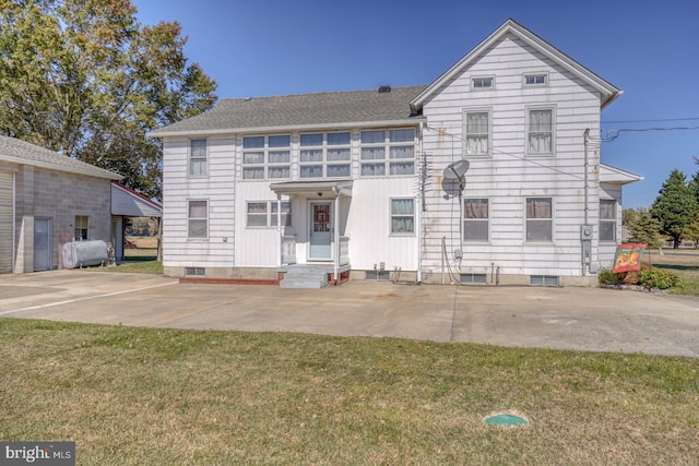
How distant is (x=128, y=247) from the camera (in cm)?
4253

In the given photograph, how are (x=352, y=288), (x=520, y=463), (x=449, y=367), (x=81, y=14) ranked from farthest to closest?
1. (x=81, y=14)
2. (x=352, y=288)
3. (x=449, y=367)
4. (x=520, y=463)

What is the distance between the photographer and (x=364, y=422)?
131 inches

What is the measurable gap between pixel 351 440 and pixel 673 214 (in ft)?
194

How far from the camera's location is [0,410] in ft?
11.7

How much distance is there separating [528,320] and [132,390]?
6.44 meters

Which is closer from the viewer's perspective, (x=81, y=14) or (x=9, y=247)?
(x=9, y=247)

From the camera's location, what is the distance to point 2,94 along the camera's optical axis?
2186 cm

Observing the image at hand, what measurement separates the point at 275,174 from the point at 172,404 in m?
11.1

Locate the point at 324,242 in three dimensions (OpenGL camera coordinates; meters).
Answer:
(-0.86, -0.34, -13.59)

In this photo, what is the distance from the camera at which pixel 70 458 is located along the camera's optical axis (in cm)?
286

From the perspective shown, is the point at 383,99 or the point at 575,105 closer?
the point at 575,105

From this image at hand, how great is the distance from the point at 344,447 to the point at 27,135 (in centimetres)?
2932

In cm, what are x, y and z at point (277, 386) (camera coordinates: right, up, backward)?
(-75, -162, -409)

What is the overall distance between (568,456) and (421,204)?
10.4 meters

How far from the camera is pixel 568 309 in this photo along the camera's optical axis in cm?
826

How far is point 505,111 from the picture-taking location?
12477 millimetres

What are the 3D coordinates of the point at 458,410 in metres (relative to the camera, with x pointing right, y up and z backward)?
(0.99, -1.62, -3.53)

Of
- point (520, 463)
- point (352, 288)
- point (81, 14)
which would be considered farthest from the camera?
point (81, 14)

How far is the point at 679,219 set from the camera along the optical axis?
153ft

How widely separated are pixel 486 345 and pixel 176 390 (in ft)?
13.1

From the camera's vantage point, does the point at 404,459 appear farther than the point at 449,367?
No

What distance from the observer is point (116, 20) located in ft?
75.8
